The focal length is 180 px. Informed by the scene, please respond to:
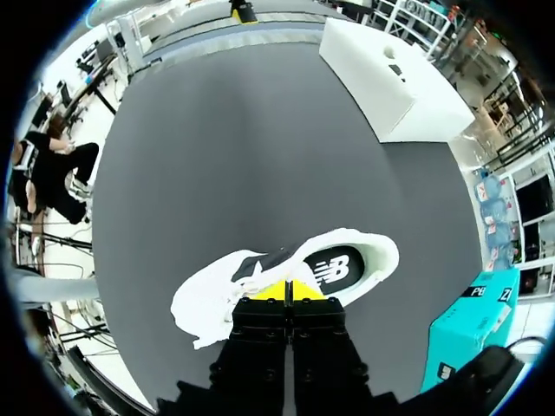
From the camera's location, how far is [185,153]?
11.29 inches

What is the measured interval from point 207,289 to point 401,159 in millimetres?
418

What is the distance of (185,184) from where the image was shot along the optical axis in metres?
0.273

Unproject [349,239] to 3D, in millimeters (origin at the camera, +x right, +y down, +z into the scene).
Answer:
(65, 29, 190)

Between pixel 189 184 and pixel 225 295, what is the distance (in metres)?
0.195

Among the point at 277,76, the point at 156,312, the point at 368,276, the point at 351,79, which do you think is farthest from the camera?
the point at 277,76

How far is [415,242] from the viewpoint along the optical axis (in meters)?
0.286

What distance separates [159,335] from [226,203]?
0.912ft

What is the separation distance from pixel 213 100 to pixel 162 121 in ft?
0.430

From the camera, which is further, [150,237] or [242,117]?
[242,117]

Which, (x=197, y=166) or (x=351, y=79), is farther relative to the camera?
(x=351, y=79)

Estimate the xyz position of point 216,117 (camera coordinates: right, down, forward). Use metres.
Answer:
(-0.149, -0.194, 0.311)

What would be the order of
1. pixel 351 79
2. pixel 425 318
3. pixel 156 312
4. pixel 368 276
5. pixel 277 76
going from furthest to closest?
1. pixel 277 76
2. pixel 351 79
3. pixel 425 318
4. pixel 156 312
5. pixel 368 276

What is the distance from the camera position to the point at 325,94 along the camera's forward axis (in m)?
0.347

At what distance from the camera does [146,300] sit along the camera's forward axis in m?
0.218

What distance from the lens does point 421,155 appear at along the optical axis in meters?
0.336

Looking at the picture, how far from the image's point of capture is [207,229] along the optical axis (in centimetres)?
26.0

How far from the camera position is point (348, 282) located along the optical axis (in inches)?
8.44

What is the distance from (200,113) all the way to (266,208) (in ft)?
0.846

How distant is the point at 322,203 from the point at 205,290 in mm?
210

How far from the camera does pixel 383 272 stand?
0.164 metres

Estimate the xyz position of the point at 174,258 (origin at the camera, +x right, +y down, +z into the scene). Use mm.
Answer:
(-184, 73, 243)
